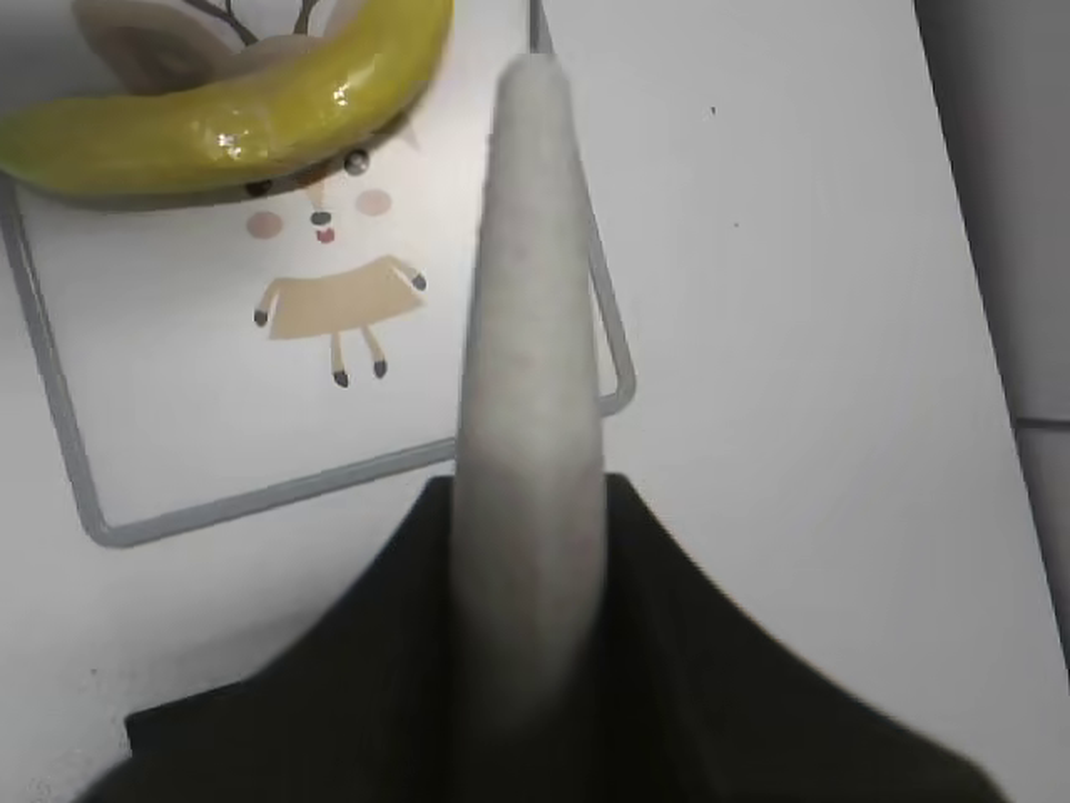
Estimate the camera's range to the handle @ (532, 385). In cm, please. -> ~9.9cm
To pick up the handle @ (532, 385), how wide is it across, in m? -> ~0.017m
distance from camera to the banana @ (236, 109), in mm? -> ~294mm
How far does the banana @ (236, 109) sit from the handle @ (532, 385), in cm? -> ~24.2cm
